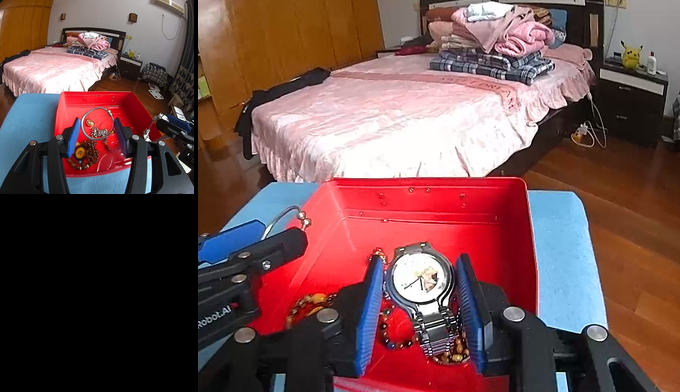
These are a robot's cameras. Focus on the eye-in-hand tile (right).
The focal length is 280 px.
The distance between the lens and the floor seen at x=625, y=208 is 1069 millimeters.
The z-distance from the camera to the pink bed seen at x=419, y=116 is 850 millimeters.
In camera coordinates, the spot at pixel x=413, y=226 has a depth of 355 millimeters.
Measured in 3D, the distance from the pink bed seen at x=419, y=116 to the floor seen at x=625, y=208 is 978 millimeters.
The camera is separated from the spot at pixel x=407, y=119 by 839 millimeters.
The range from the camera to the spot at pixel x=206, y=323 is 69 millimeters.
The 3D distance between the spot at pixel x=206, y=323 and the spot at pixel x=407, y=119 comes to 821 millimeters.
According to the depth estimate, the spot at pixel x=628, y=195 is 1134 millimeters from the camera.
